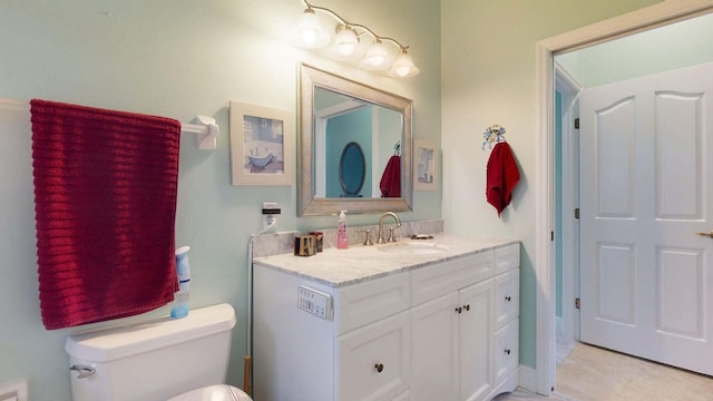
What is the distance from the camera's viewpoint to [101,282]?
1.05 meters

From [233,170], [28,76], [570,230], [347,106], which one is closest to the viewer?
[28,76]

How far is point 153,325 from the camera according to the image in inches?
45.3

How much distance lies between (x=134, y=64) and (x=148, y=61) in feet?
0.16

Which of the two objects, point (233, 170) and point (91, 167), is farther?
point (233, 170)

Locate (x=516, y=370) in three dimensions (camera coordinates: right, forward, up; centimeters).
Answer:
(99, 203, -105)

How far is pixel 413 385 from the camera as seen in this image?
1.34 m

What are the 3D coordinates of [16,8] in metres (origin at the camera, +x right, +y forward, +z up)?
(-1.03, 0.99, 0.58)

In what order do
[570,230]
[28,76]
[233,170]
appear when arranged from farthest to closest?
1. [570,230]
2. [233,170]
3. [28,76]

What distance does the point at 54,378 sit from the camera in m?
1.06

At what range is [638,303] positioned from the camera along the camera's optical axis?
2.36m

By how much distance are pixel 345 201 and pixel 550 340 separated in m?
1.50

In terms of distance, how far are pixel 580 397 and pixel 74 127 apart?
276 centimetres

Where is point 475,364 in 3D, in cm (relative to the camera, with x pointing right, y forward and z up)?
(61, 167, -84)

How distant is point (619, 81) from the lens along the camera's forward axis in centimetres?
246

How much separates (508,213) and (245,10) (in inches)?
73.6

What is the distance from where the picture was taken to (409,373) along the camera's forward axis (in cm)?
132

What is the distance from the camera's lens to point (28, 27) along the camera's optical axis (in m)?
1.01

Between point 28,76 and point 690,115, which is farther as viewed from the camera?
point 690,115

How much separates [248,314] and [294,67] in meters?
1.19

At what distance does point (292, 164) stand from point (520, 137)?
145 cm

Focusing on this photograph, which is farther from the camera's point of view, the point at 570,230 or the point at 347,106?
the point at 570,230

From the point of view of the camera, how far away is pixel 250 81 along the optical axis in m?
1.48
